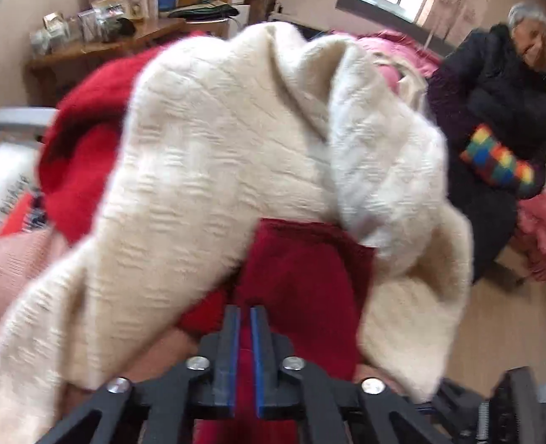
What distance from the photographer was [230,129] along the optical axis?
154 millimetres

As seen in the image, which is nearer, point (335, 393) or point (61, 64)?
point (335, 393)

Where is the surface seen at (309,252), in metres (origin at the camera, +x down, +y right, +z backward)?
(0.016, 0.019, -0.134)

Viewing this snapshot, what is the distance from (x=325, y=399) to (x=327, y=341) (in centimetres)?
7.3

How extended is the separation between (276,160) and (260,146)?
1.4cm

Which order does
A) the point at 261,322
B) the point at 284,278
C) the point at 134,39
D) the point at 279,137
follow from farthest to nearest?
1. the point at 134,39
2. the point at 279,137
3. the point at 284,278
4. the point at 261,322

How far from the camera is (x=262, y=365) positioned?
0.076 m

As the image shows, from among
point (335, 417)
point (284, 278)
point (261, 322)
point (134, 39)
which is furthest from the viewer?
point (134, 39)

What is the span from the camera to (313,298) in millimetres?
131

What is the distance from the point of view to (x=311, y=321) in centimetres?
12.9

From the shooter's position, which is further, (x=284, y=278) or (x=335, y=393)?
(x=284, y=278)

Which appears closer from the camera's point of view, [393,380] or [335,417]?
[335,417]

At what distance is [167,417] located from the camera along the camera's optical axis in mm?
46

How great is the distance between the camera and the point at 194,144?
0.477 ft

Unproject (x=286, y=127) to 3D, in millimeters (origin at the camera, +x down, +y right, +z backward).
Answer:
(-64, 10, -169)

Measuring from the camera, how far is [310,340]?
0.127 m

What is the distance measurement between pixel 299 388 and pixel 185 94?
0.163 meters

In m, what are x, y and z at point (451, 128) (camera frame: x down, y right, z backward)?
(-0.297, 0.555, -0.623)

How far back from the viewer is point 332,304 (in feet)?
0.434

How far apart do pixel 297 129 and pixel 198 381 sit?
159 millimetres

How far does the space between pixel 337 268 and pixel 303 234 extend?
0.027 metres

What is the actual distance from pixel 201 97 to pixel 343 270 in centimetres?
13.4
